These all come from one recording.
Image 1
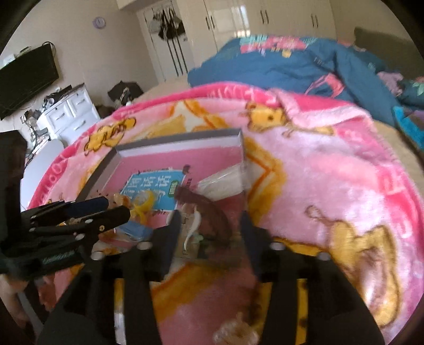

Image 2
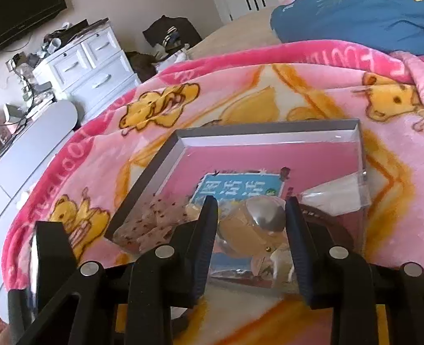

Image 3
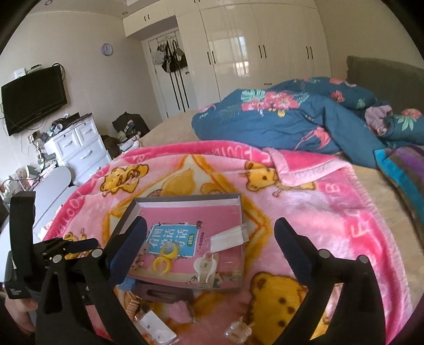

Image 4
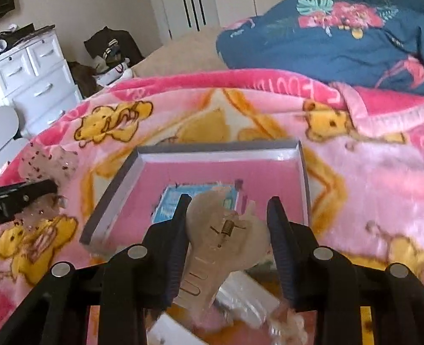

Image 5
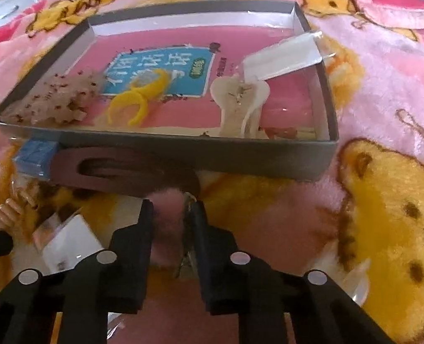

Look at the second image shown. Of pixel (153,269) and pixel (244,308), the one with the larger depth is pixel (244,308).
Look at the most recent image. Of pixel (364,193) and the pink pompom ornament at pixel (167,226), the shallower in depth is the pink pompom ornament at pixel (167,226).
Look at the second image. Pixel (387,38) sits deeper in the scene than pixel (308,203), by 8.1 centimetres.
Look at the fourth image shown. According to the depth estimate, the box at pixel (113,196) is 41.7 centimetres from the camera.
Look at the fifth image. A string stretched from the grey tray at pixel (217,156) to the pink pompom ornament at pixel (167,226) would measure 6.1 centimetres.
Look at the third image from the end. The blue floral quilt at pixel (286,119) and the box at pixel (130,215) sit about 57.5 centimetres from each other.
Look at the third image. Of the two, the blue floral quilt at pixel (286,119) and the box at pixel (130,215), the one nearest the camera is the box.
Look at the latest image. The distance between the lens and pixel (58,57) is 26.4 centimetres.
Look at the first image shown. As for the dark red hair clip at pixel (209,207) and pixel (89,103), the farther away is pixel (89,103).
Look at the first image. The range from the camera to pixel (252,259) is 7.7 centimetres.
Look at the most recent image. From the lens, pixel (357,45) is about 24.0 centimetres away.
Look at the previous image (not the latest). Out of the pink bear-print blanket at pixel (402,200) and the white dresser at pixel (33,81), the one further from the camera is the white dresser.
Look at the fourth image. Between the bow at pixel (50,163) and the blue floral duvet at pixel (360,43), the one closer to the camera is the bow.
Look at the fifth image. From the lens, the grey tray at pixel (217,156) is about 16.0 centimetres away.
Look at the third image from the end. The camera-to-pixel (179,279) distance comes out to 25.9 centimetres.
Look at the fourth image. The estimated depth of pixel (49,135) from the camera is 59.6 centimetres.
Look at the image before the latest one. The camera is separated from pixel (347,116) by 45.8 centimetres.
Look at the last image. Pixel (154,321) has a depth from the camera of 11.8 centimetres.
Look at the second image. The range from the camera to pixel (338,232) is 21.0 centimetres.
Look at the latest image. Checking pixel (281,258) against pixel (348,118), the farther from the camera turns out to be pixel (348,118).
